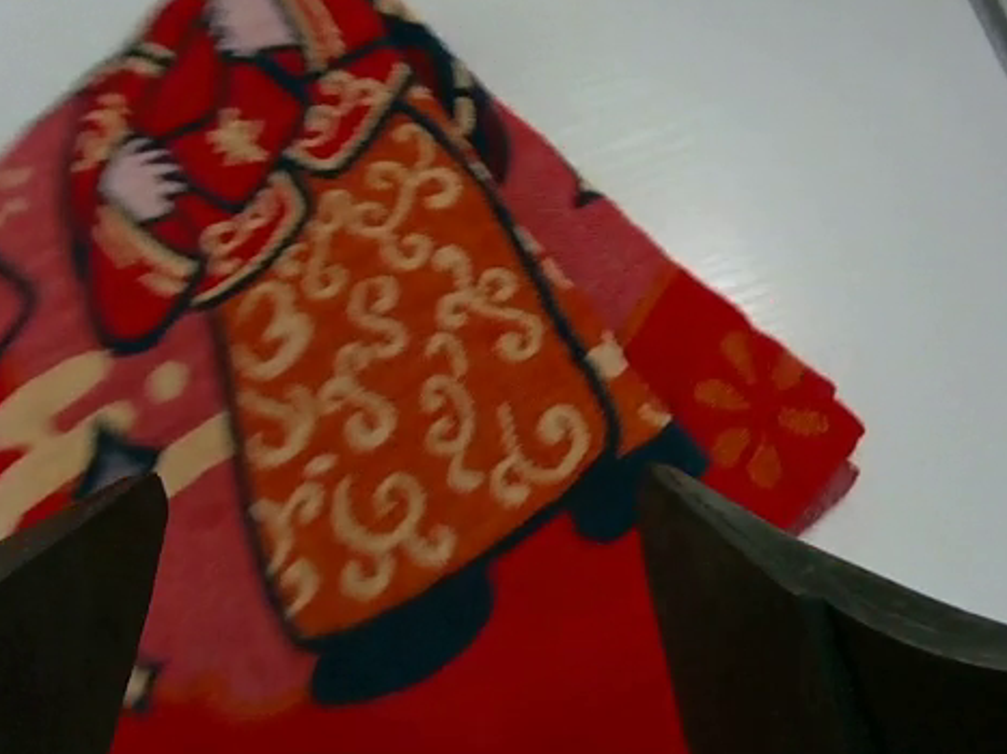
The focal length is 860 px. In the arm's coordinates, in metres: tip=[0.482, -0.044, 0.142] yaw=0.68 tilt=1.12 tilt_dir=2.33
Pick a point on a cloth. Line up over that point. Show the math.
Cloth: at (279, 270)
Where the gripper would land: (460, 520)
Gap right in the picture ≈ -0.051 m
Gap up in the picture ≈ 0.074 m
Picture right, in the arm's axes = (cos(yaw), sin(yaw)) = (cos(0.68), sin(0.68)) = (0.778, 0.629)
Picture up, in the arm's axes = (-sin(yaw), cos(yaw)) = (-0.629, 0.778)
Move = gap right × picture right + gap up × picture up = -0.051 × (0.778, 0.629) + 0.074 × (-0.629, 0.778) = (-0.086, 0.025) m
Target = tip + move = (0.482, -0.044) + (-0.086, 0.025) = (0.396, -0.019) m
Distance to move = √((-0.086)² + 0.025²) = 0.090 m
Lined up to begin with (within 0.02 m)? 0.090 ≥ 0.02, so no
